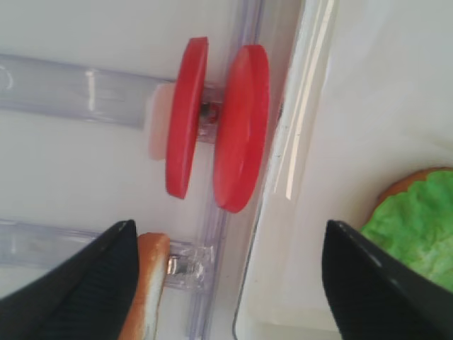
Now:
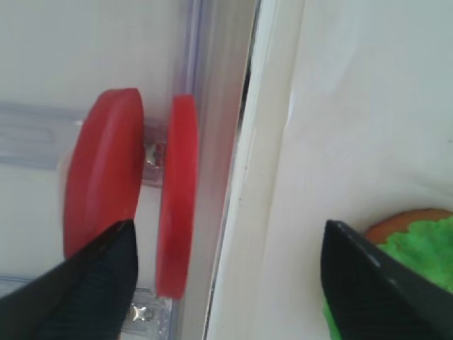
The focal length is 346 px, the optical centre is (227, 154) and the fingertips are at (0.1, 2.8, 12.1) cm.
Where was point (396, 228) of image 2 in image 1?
[415, 178]
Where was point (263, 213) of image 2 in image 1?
[298, 169]
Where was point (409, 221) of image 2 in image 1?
[427, 172]
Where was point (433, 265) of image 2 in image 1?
[448, 215]
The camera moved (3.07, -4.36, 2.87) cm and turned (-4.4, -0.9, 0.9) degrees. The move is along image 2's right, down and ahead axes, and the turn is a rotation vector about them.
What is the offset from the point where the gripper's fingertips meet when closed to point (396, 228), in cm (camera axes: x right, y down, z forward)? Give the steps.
In image 1: (415, 178)
Lens distortion: small
Without the rotation = (415, 178) rotated by (4.4, 0.9, -0.9) degrees = (422, 148)
Shift in y = 148 - 228 = -80 px
Pixels from centre = 148 - 154 = -6 px
Depth = (focal length * move down - pixels from centre * move ahead) / shift = (346 * (-4.36) - (-6) * 2.87) / (-80) = (-1508.56 - (-17.22)) / (-80) = -1491.34 / (-80) = 18.6 cm
Right of the camera = (x - centre x) * depth / focal length = (396 - 227) * 18.6 / 346 = 9.1 cm
Down from the camera = (y - centre y) * depth / focal length = (228 - 154) * 18.6 / 346 = 4.0 cm
From the fingertips = (right, down, depth) - fingertips = (9.1, 4.0, 18.6) - (0.1, 2.8, 12.1) = (9.0, 1.2, 6.5) cm
If I closed now, would that point be between the fingertips? no
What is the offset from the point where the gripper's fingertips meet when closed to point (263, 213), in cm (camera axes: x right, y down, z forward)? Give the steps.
In image 1: (298, 169)
Lens distortion: small
Without the rotation = (298, 169) rotated by (4.4, 0.9, -0.9) degrees = (304, 141)
Shift in y = 141 - 213 = -72 px
Pixels from centre = 141 - 154 = -13 px
Depth = (focal length * move down - pixels from centre * move ahead) / shift = (346 * (-4.36) - (-13) * 2.87) / (-72) = (-1508.56 - (-37.31)) / (-72) = -1471.25 / (-72) = 20.4 cm
Right of the camera = (x - centre x) * depth / focal length = (263 - 227) * 20.4 / 346 = 2.1 cm
Down from the camera = (y - centre y) * depth / focal length = (213 - 154) * 20.4 / 346 = 3.5 cm
From the fingertips = (right, down, depth) - fingertips = (2.1, 3.5, 20.4) - (0.1, 2.8, 12.1) = (2.0, 0.7, 8.3) cm
If I closed now, would that point be between the fingertips? no
